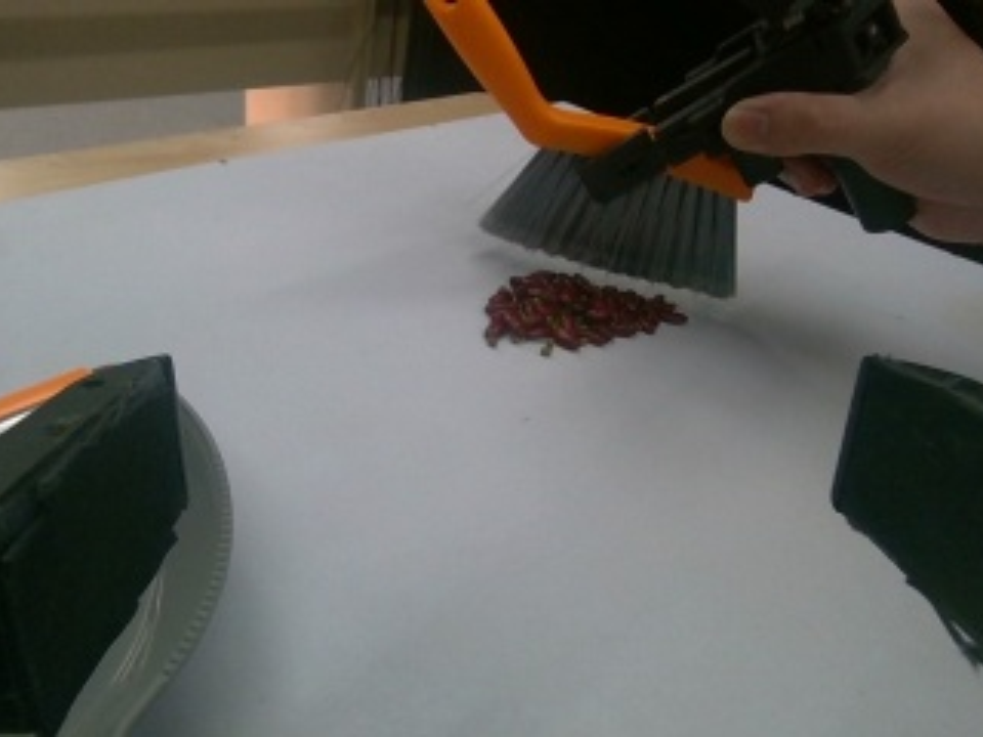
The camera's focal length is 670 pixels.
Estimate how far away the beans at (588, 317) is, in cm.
36.2
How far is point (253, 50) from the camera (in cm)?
158.0
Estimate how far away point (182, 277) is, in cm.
32.3
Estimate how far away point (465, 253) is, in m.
0.390
